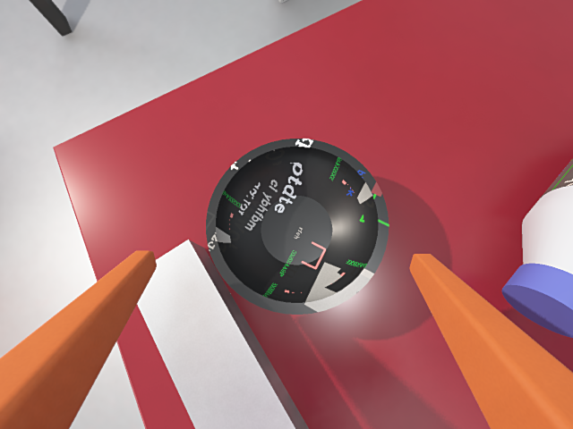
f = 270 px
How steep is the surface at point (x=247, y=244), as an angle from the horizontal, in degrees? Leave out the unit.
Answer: 40
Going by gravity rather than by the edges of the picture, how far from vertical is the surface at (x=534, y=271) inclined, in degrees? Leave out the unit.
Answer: 21
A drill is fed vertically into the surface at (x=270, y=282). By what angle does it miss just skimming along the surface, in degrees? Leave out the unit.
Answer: 43
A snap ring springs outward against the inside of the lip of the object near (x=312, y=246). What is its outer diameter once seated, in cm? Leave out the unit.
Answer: 7.9
